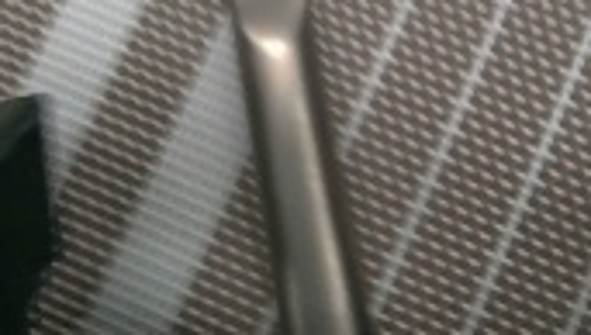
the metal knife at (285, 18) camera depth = 4 in
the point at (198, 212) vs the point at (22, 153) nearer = the point at (22, 153)
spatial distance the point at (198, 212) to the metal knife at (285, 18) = 1 in
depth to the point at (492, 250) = 4 in
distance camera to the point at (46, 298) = 4 in
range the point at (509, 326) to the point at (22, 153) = 3 in
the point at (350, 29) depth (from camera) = 4 in
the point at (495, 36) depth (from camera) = 4 in
